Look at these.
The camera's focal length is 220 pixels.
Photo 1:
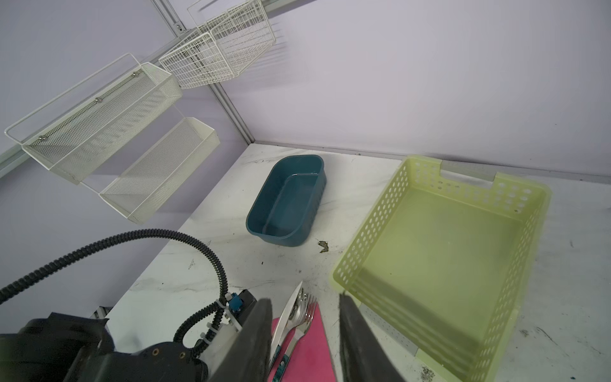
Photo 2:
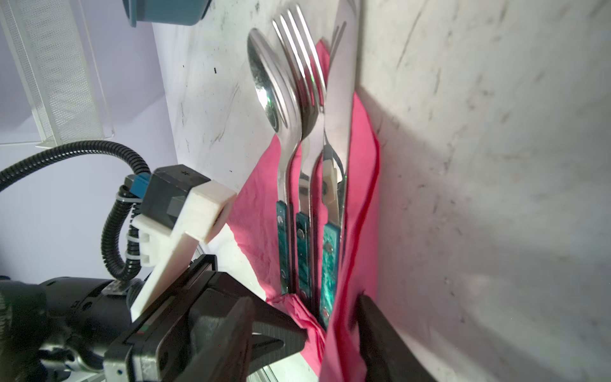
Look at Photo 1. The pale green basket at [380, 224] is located three hundred seventy-four millimetres from the end effector's fingertips.
